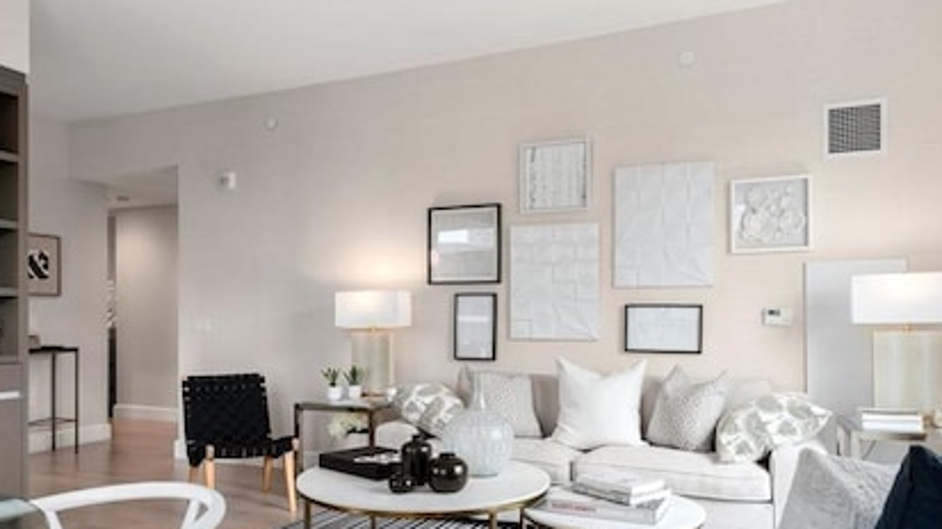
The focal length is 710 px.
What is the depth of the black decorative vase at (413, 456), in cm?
267.2
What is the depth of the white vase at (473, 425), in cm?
283.0
